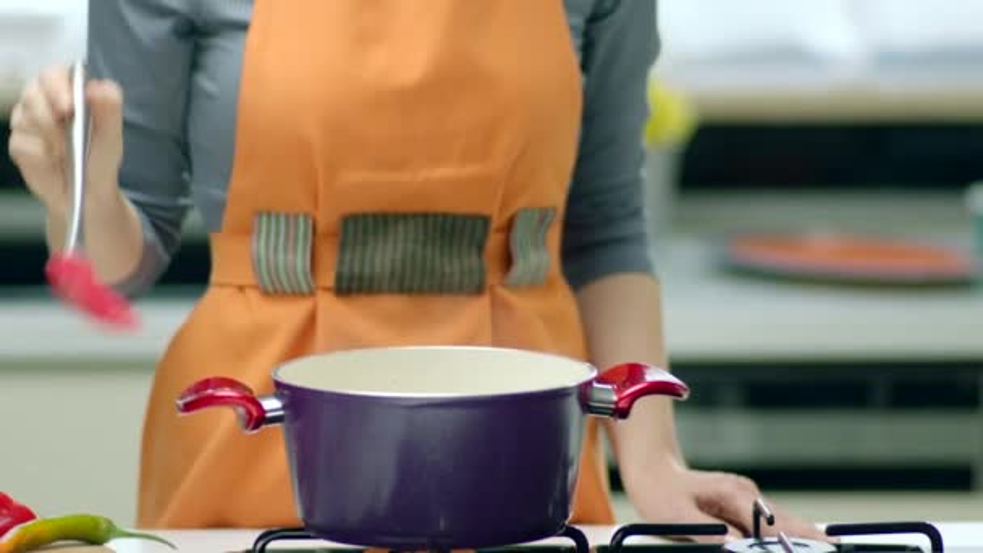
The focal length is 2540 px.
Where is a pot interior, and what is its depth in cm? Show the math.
Position in the image: (434, 372)
Edges: (275, 372), (592, 372)
Apparent size = 592 - 275 = 317 px
Physical size ≈ 26.2 cm
Depth = focal length · physical size / apparent size = 2540 · 26.2 / 317 = 209.9 cm
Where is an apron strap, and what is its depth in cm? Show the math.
Position in the image: (385, 253)
Edges: (214, 259), (547, 249)
Apparent size = √((547 - 214)² + (259 - 249)²) = 333 px
Physical size ≈ 33.7 cm
Depth = focal length · physical size / apparent size = 2540 · 33.7 / 333 = 257.1 cm
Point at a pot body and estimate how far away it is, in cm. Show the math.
Position in the image: (432, 466)
Edges: (290, 463), (577, 466)
Apparent size = √((577 - 290)² + (466 - 463)²) = 287 px
Physical size ≈ 21.6 cm
Depth = focal length · physical size / apparent size = 2540 · 21.6 / 287 = 191.2 cm
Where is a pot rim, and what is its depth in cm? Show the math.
Position in the image: (438, 396)
Edges: (270, 374), (597, 374)
Apparent size = 597 - 270 = 327 px
Physical size ≈ 25.6 cm
Depth = focal length · physical size / apparent size = 2540 · 25.6 / 327 = 198.9 cm
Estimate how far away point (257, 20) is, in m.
2.56
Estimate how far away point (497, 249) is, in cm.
262.6
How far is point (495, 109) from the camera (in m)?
2.56
